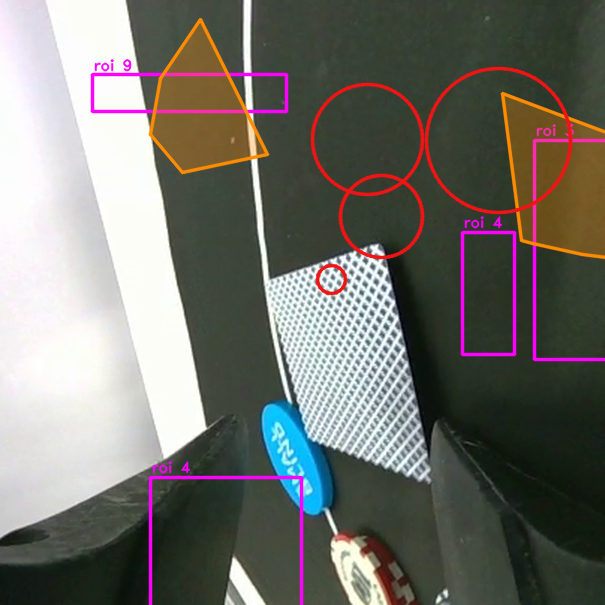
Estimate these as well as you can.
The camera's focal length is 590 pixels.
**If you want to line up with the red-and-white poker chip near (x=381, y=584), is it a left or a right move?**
right

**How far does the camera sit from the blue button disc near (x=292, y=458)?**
roughly 24.4 cm

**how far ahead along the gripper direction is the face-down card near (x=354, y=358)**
roughly 3.4 cm

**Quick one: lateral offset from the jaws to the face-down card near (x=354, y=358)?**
right: 0.4 cm

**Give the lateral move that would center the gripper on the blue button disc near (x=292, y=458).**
left: 2.1 cm

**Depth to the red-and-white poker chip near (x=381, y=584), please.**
roughly 20.0 cm

